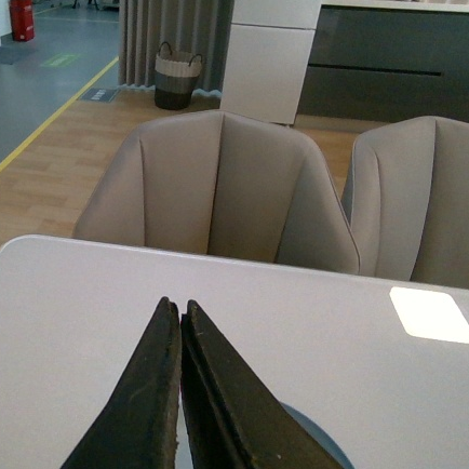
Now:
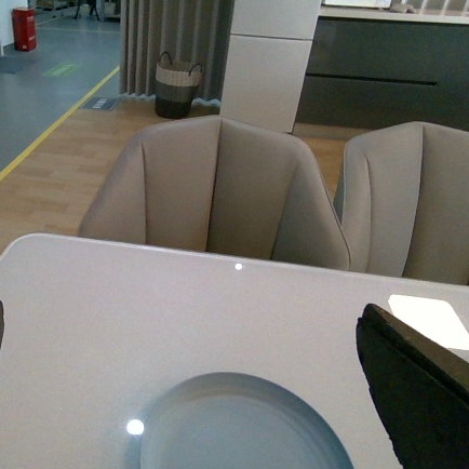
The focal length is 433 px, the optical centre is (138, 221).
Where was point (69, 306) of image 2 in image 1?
[64, 313]
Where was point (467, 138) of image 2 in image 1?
out of view
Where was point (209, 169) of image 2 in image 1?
[211, 166]
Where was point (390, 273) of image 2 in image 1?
[399, 277]
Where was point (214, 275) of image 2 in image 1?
[216, 278]
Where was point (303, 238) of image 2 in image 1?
[309, 239]
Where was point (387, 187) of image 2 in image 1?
[397, 185]
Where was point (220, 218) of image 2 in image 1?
[223, 218]
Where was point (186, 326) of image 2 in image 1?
hidden
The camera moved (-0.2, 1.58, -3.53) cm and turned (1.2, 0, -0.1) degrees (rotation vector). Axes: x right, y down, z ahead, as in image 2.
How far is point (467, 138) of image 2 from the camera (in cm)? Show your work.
In image 1: out of view, so can't triangulate
Estimated depth ~ 81.8 cm
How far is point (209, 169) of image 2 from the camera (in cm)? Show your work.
In image 1: (211, 166)
Lens distortion: small
With the camera's turn undone = (211, 166) rotated by (-1.2, 0, 0.1) degrees = (211, 175)
Disparity in y = 175 - 169 = 6 px, too small to triangulate
Estimated depth ~ 81.9 cm
